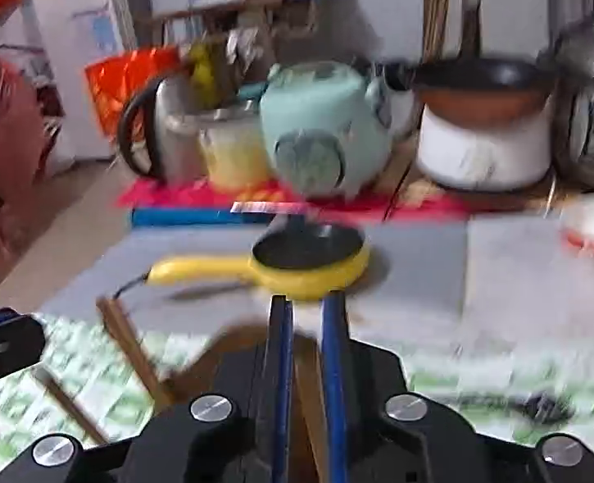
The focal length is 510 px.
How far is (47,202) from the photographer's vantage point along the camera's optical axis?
229.2cm

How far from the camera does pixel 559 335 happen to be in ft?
1.537

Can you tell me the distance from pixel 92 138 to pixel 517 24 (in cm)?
220.5

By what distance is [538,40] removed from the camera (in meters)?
1.861

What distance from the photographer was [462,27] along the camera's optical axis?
1.985 metres

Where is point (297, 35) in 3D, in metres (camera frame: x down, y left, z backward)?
(-0.851, 0.002, -1.975)

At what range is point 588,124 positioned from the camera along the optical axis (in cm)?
65.5

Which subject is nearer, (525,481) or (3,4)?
(525,481)

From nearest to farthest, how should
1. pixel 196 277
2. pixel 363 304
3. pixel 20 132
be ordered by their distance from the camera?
pixel 363 304 < pixel 196 277 < pixel 20 132

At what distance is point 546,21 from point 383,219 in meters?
1.626

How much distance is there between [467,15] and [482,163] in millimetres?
1559

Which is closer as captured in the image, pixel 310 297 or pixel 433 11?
pixel 310 297

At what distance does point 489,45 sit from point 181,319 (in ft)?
6.207

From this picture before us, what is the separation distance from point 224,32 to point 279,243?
162.0cm

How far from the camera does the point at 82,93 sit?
240.3 centimetres

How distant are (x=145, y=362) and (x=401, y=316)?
36.5 centimetres

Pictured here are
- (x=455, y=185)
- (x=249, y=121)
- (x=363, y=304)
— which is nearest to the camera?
(x=363, y=304)

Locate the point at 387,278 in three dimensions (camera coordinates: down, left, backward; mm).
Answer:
(49, -116, -644)

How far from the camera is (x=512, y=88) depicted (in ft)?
2.246

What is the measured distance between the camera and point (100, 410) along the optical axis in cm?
46.6

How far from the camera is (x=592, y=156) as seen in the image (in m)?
0.670

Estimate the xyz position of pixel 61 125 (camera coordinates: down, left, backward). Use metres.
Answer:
(-0.625, 1.336, -2.570)

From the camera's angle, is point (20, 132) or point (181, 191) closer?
point (181, 191)
